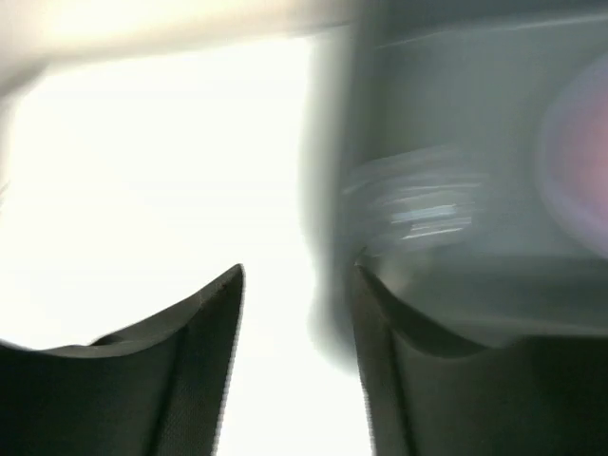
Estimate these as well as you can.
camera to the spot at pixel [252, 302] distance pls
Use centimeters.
About 44.1 cm.

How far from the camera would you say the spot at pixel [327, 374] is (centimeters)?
About 40.1 cm.

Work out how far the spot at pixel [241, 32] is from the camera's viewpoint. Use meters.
About 0.464 m.

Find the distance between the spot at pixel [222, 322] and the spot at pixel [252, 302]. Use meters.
About 0.337 m.

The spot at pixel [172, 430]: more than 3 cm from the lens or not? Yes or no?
Yes.

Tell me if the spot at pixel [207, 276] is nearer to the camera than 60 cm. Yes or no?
Yes.

